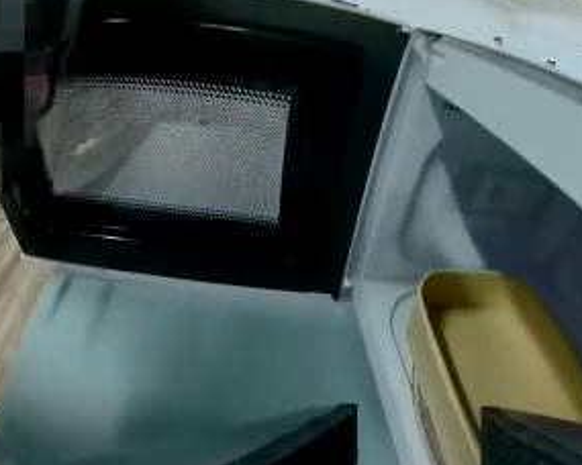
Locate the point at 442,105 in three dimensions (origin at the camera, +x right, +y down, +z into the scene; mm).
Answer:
(86, -81, 166)

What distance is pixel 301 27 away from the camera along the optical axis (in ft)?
0.551

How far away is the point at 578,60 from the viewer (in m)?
3.147

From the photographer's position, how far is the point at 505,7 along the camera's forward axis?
4.318 meters

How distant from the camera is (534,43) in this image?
400.8 cm

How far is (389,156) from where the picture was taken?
197 mm

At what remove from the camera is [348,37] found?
0.546 feet

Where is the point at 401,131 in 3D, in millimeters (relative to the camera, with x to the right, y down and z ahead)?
(65, -66, 183)

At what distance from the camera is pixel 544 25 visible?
377.2 cm

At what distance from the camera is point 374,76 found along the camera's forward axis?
0.576 feet

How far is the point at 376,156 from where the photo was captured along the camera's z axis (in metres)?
0.205
